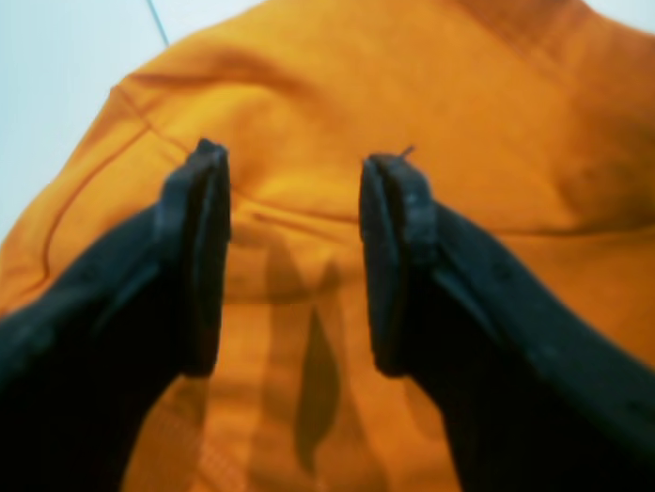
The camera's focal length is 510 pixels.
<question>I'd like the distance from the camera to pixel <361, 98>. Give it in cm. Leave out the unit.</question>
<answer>15.6</answer>
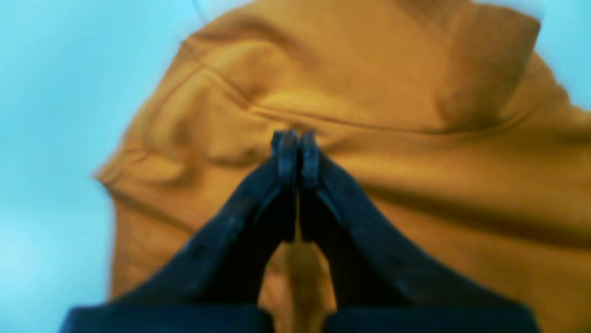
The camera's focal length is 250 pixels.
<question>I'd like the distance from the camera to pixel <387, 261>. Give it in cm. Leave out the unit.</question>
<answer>5.6</answer>
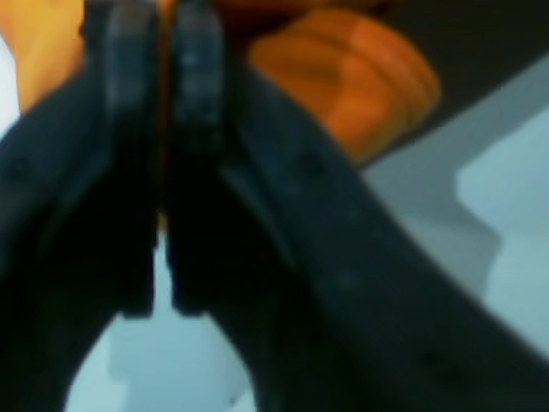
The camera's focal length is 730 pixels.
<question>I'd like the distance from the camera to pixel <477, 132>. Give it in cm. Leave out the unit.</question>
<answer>19.2</answer>
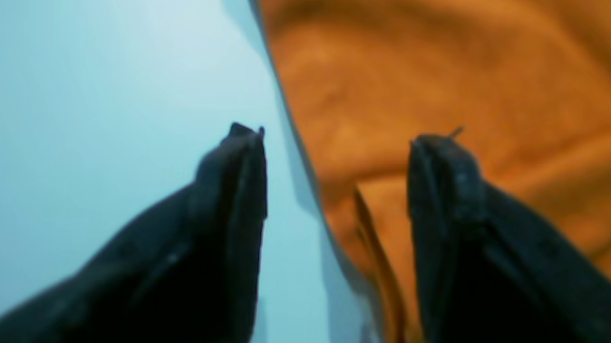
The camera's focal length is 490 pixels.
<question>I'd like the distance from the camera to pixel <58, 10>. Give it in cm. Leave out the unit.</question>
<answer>18.8</answer>
